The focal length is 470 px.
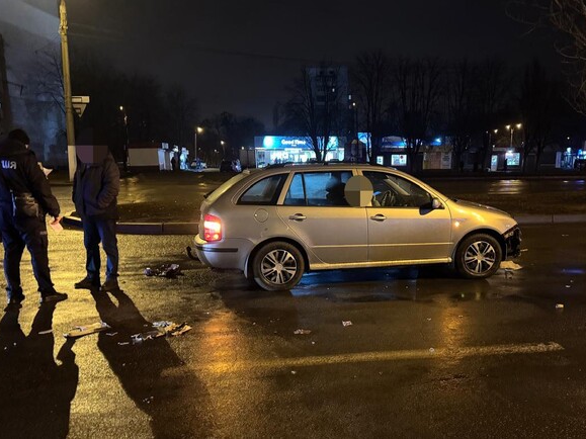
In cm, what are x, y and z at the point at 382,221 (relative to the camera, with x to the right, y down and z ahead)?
(116, 2, 618)

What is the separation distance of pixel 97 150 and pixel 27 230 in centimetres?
132

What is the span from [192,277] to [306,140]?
41.6 meters

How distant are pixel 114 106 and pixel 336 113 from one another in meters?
30.2

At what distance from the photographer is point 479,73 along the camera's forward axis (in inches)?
1833

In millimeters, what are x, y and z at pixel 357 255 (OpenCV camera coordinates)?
(848, 470, 6222)

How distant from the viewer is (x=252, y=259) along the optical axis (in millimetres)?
6030

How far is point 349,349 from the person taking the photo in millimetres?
4314

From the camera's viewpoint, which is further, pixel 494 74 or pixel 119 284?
pixel 494 74

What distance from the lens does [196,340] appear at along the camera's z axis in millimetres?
4532

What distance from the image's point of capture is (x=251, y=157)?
56734mm

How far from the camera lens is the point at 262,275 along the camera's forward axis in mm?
6054

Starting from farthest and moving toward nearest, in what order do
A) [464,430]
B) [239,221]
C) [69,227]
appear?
[69,227] → [239,221] → [464,430]

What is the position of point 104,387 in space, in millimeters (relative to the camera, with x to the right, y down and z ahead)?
(-1440, 1289, 3626)

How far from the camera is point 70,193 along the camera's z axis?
2077 cm

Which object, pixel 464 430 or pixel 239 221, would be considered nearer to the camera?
pixel 464 430

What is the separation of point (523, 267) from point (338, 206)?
331 centimetres

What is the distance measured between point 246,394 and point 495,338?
8.24ft

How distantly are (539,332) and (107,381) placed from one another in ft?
13.1

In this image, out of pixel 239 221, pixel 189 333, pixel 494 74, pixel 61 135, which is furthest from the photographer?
pixel 61 135

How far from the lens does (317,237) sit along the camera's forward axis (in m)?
6.07

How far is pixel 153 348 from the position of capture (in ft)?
14.3

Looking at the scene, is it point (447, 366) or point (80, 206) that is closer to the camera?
point (447, 366)
